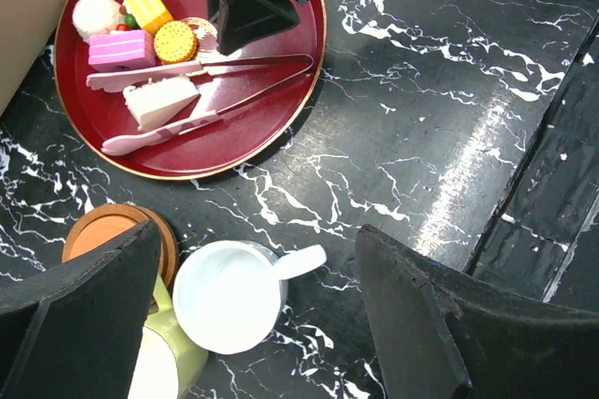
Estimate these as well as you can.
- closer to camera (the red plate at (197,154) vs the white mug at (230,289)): the white mug
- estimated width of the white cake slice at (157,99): 4.0 centimeters
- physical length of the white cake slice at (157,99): 7.3 centimeters
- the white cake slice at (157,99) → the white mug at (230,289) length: 20.4 centimeters
